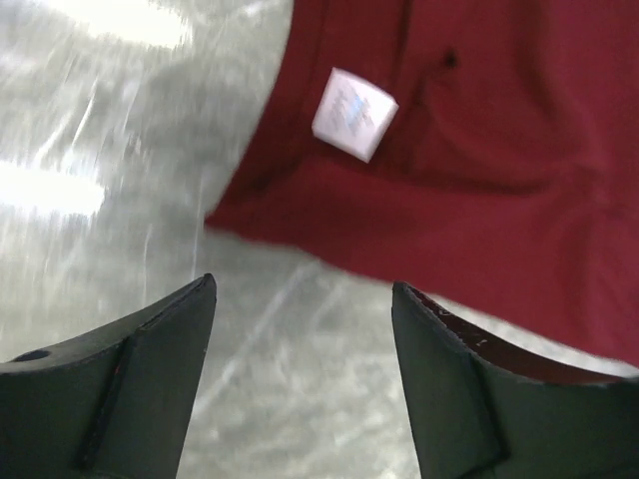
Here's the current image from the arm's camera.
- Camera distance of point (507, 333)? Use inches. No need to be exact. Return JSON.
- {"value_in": 12}
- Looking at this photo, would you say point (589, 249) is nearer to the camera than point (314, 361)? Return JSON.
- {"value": false}
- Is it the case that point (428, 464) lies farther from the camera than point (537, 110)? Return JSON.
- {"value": false}
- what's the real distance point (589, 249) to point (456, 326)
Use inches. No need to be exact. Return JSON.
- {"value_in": 10}
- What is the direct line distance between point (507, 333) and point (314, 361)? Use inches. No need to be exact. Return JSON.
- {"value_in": 7}
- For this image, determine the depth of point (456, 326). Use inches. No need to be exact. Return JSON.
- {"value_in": 4}
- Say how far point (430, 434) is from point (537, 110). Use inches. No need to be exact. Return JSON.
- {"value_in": 8}
